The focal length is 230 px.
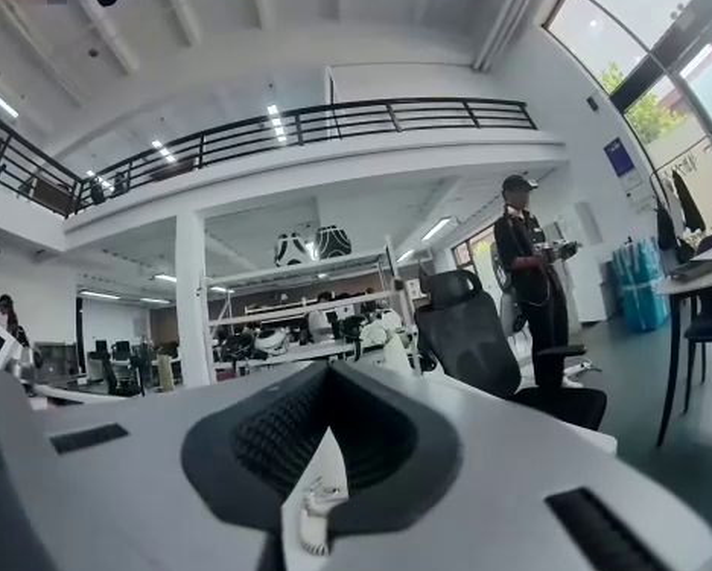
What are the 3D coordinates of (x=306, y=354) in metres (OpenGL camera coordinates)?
(-0.451, -0.647, -2.109)

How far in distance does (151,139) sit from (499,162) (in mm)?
7582

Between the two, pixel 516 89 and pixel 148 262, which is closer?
pixel 516 89

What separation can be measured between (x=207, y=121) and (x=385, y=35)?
4.53 metres

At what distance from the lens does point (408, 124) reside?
8.451 ft

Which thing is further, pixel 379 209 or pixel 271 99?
pixel 271 99

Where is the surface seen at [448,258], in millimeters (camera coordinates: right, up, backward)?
(2539, 704, -6139)

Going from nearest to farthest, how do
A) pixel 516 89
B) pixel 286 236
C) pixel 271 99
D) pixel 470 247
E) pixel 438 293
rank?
pixel 438 293, pixel 286 236, pixel 516 89, pixel 271 99, pixel 470 247

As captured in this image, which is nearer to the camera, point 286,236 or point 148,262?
point 286,236

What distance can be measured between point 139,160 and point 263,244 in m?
2.59

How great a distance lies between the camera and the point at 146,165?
7.145ft

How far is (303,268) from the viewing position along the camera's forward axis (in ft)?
7.16

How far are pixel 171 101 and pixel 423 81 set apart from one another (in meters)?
4.37

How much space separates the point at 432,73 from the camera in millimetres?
2824

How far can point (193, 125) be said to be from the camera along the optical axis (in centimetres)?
400.9

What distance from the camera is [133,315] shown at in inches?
183.86

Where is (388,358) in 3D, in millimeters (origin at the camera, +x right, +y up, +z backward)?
(103, -228, -717)

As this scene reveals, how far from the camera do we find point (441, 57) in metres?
2.78

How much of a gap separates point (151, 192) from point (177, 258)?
0.90 m

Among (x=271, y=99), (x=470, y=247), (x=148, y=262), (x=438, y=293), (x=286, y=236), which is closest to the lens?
(x=438, y=293)

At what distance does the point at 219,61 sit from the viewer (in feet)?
7.86

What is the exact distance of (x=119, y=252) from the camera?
9.107 ft

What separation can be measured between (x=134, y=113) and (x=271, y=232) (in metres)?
3.48
